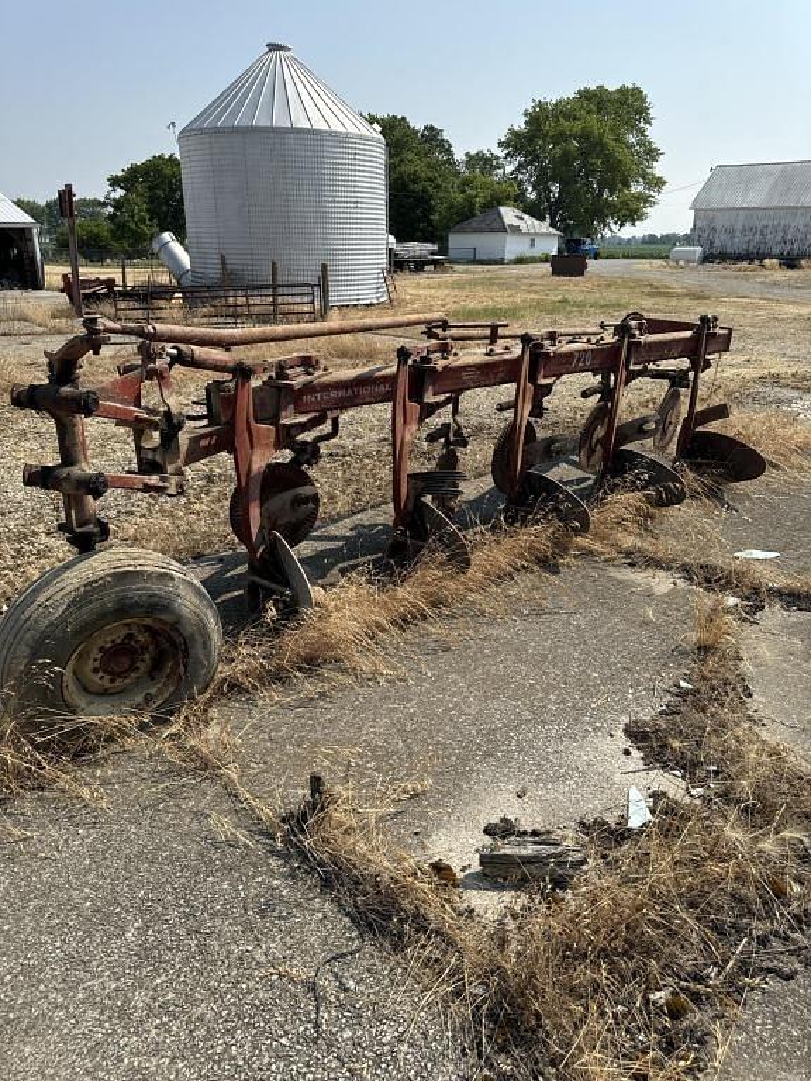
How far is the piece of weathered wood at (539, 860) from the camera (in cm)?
260.4
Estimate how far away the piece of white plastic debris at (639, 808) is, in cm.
294.5
